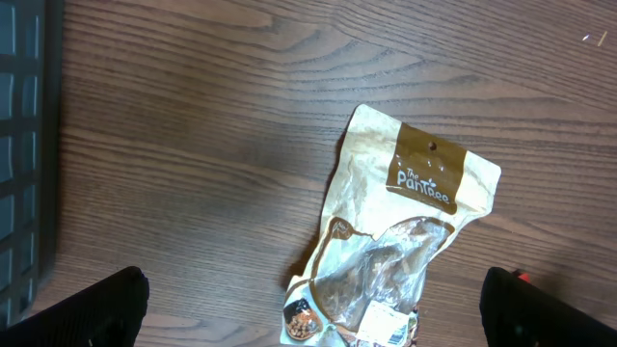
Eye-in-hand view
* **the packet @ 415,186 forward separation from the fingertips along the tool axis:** 0.17 m
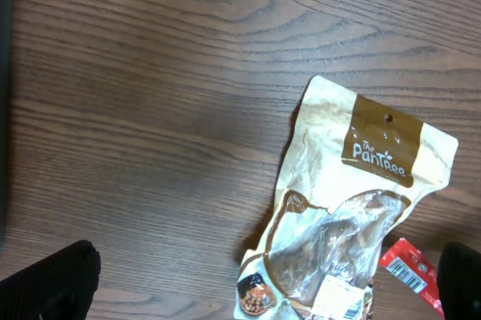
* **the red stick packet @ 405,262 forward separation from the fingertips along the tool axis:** 0.15 m
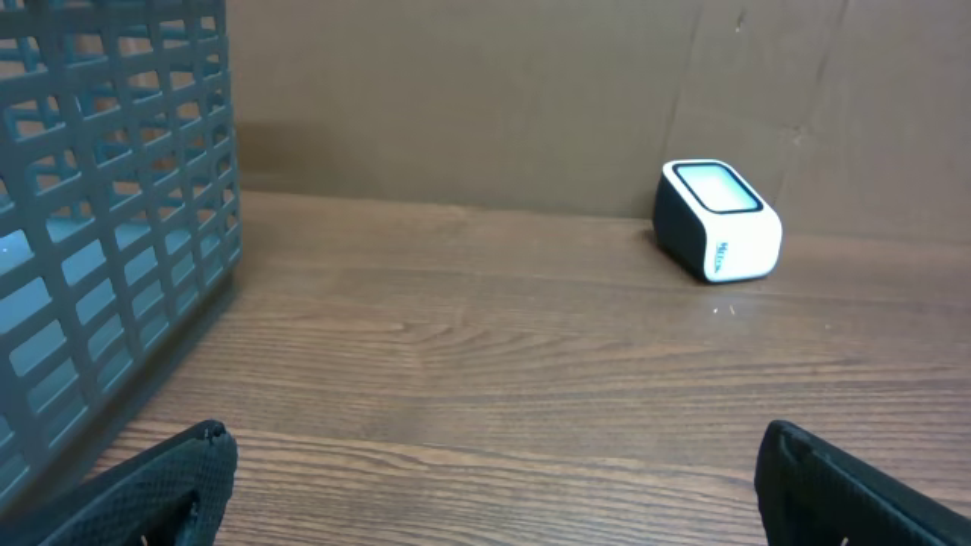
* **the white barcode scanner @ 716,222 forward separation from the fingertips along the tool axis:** 0.36 m
